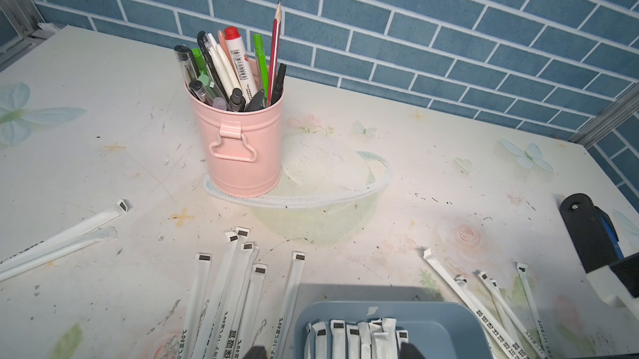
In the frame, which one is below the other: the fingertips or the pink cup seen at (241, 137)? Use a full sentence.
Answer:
The fingertips appear below the pink cup seen at (241, 137) in the frame.
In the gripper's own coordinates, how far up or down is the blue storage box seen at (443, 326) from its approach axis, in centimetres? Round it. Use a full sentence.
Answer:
The TCP, moving up or down in the tool frame to center on the blue storage box seen at (443, 326), needs to go 14 cm down.
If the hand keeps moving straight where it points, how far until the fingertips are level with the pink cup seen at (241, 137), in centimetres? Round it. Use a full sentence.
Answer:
Moving straight along its axis, the tool tip reaches the level of the pink cup seen at (241, 137) after 17 cm.
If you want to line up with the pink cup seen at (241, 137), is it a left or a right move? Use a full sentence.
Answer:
To center on the pink cup seen at (241, 137), the arm must translate left.
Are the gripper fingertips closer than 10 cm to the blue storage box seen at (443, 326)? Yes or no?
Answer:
no
